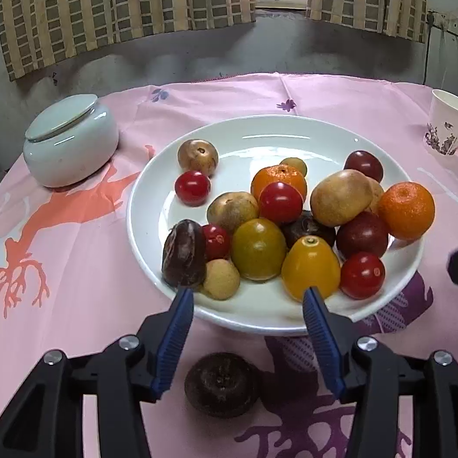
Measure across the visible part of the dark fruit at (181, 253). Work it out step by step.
True span ≈ 2.5 cm
Endpoints: (163, 252), (205, 255)
Span in pixels = √((205 - 163)² + (255 - 252)²) = 42 px
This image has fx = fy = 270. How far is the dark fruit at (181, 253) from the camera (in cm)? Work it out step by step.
Distance from the camera = focal length · true span / span in pixels = 270 · 2.5 / 42 = 16.1 cm
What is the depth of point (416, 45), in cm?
73.4
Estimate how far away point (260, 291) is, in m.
0.183
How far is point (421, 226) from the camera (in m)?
0.163
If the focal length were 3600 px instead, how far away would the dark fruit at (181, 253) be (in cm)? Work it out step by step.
Distance from the camera = focal length · true span / span in pixels = 3600 · 2.5 / 42 = 214.3 cm
